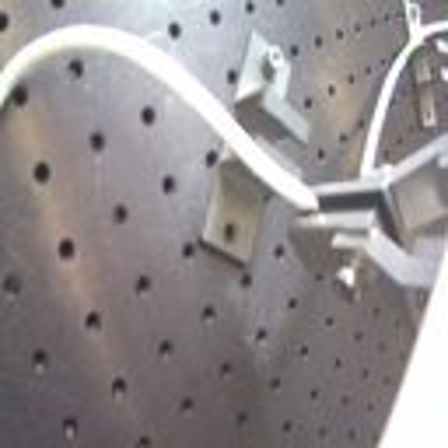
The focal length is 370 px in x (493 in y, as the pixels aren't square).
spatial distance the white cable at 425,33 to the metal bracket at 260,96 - 0.234m
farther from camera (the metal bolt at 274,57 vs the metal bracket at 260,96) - the metal bolt
